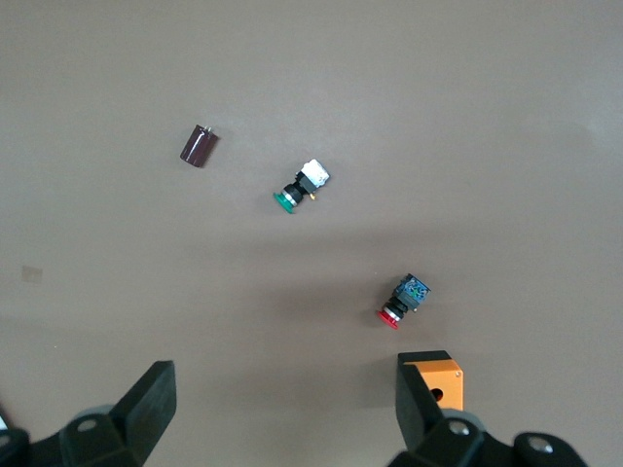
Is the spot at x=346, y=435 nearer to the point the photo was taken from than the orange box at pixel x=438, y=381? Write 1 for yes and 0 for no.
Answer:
0
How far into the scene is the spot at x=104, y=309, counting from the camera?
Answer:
around 56.4 cm
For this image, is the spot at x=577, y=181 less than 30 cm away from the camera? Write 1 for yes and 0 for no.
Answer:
0
